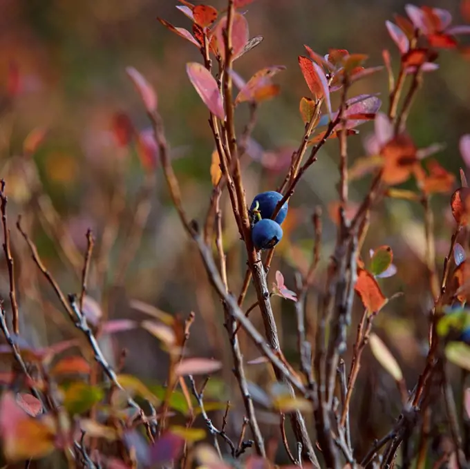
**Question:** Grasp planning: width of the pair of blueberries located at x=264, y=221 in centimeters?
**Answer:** Close to 0.8 cm.

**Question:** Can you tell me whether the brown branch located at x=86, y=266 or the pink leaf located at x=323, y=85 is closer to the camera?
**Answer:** The pink leaf is closest.

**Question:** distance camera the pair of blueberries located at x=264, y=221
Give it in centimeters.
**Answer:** Roughly 21.3 cm.

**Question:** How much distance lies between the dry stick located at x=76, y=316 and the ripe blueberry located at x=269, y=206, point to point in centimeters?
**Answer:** 5.8 cm or so.

